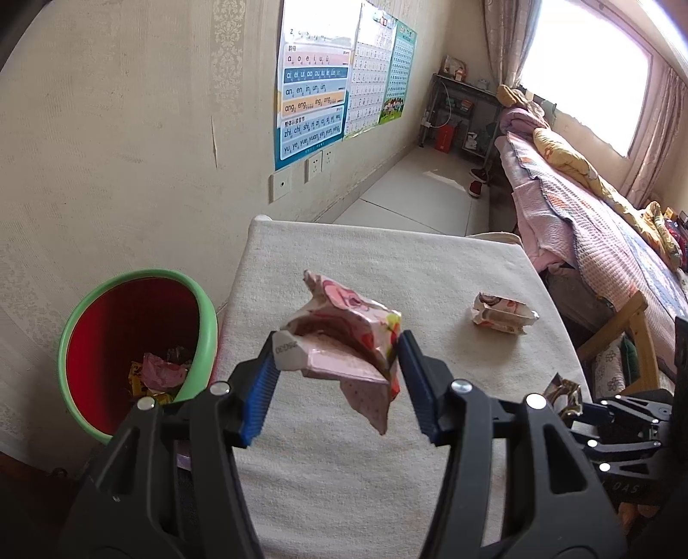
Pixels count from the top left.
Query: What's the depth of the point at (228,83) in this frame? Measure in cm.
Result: Its depth is about 39.3 cm.
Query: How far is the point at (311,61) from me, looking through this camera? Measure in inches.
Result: It's roughly 21.8 in from the lens.
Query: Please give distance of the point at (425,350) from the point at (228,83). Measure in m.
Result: 0.579 m
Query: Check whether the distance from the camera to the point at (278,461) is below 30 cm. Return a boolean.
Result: True
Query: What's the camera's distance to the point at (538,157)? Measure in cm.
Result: Estimated at 109.7 cm.
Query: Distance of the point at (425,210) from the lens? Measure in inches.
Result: Around 54.9 in.
